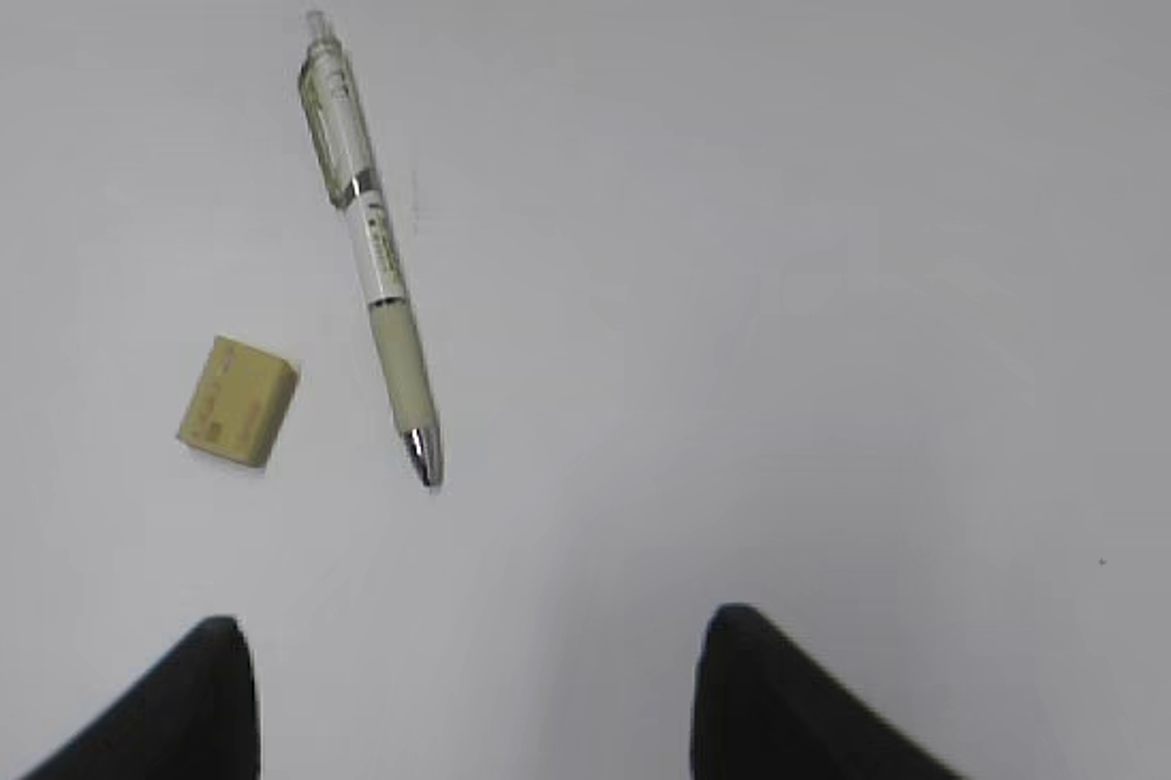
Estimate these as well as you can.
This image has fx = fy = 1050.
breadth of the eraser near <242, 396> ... 24 millimeters
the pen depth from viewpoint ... 308 millimeters
